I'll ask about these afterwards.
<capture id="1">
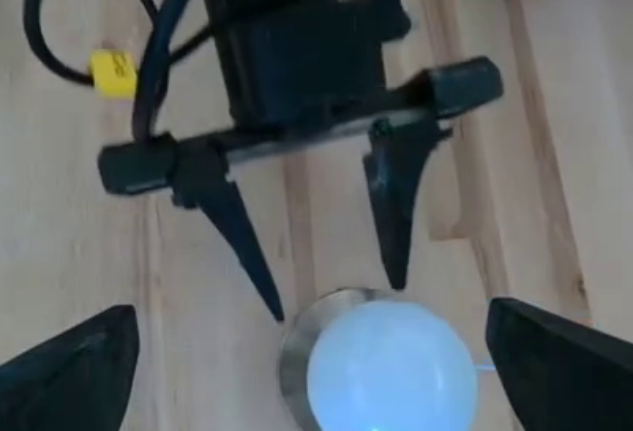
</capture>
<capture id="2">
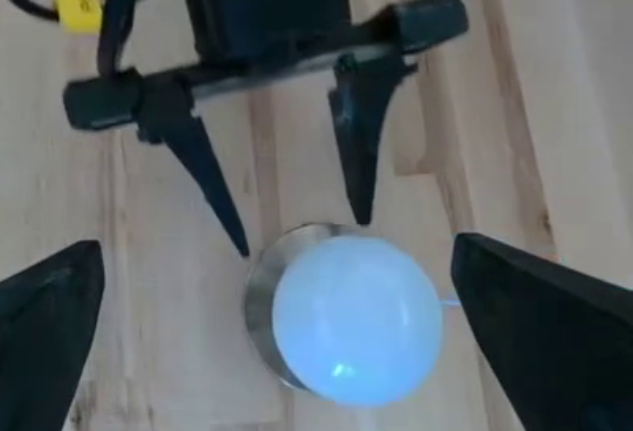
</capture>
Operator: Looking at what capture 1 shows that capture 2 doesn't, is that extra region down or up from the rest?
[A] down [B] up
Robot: B
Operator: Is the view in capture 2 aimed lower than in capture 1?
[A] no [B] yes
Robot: B
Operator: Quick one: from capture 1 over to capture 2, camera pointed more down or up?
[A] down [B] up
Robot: A
